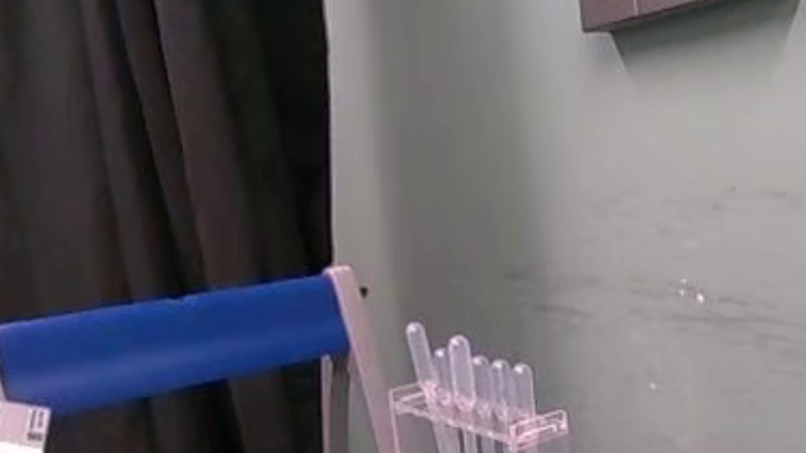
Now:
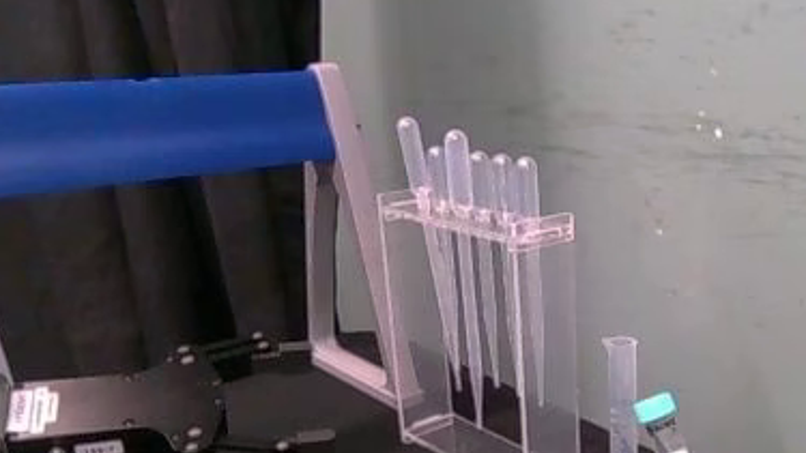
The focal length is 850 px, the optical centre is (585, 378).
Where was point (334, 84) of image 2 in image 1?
[348, 285]
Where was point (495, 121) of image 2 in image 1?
[497, 286]
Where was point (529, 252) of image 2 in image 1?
[528, 449]
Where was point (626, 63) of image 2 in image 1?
[612, 235]
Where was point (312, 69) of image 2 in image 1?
[328, 273]
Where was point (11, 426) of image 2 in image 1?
out of view
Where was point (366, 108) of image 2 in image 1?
[374, 276]
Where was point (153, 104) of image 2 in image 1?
[188, 320]
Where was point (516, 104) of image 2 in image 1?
[514, 269]
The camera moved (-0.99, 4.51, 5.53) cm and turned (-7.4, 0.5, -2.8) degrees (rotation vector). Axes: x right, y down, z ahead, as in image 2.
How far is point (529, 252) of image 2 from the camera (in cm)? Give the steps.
Same point in image 1: (528, 449)
Lens distortion: small
Corrected for the turn = (528, 449) rotated by (7.4, -0.5, 2.8) degrees = (520, 336)
Parallax in y = 336 - 252 = 84 px
Pixels from centre = 336 - 378 = -42 px
Depth = (focal length × move down - pixels from centre × move ahead) / parallax = (850 × 4.51 - (-42) × 5.53) / 84 = (3833.5 - (-232.26)) / 84 = 4065.76 / 84 = 48.4 cm
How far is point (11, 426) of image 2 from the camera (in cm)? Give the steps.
Same point in image 1: out of view, so can't triangulate
Depth by eye ≈ 39.0 cm
